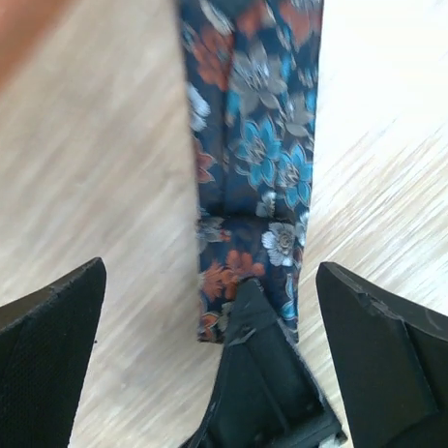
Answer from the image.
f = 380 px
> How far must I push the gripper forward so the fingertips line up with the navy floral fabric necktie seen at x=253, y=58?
It's 12.6 cm.
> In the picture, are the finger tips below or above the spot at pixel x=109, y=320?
The finger tips appear above the spot at pixel x=109, y=320 in the picture.
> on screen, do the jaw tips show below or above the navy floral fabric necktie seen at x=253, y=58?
In the image, the jaw tips are below the navy floral fabric necktie seen at x=253, y=58.
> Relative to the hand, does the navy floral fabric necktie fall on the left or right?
I'm going with right.
